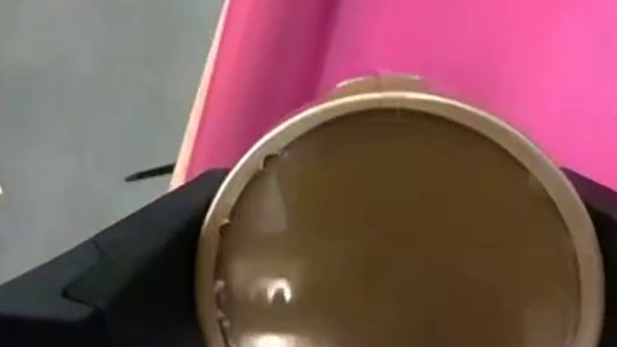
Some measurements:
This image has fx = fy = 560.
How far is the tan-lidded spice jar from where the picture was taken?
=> 84mm
